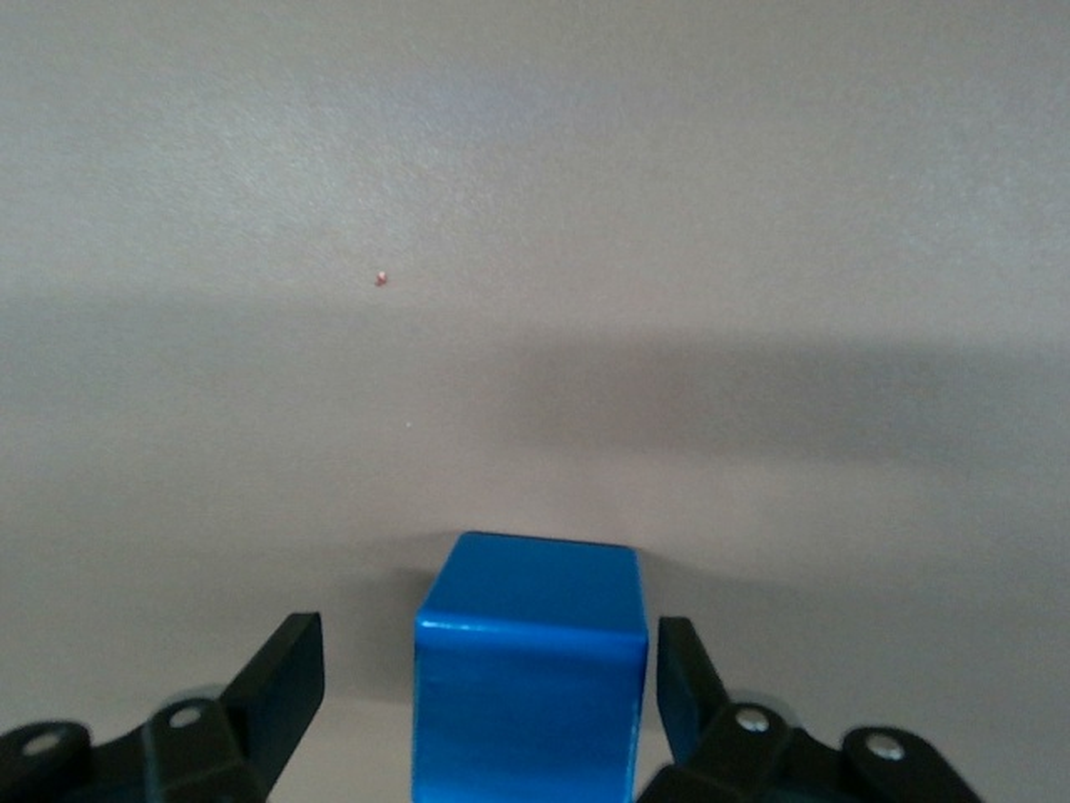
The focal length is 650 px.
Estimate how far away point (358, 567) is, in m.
0.187
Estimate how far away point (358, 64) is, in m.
0.160
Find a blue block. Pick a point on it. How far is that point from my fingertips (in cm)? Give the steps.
Where the fingertips would meet: pixel (496, 639), depth ≈ 16.4 cm
Blue block: pixel (532, 639), depth ≈ 13.7 cm
Forward = object depth − fingertip depth = 13.7 − 16.4 = -2.7 cm
Right of the fingertips ≈ 0.9 cm
Down from the fingertips ≈ -1.0 cm
Distance = √(forward² + right² + down²) = √((-2.7)² + 0.9² + (-1.0)²) = 3.0 cm
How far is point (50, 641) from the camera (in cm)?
20.1
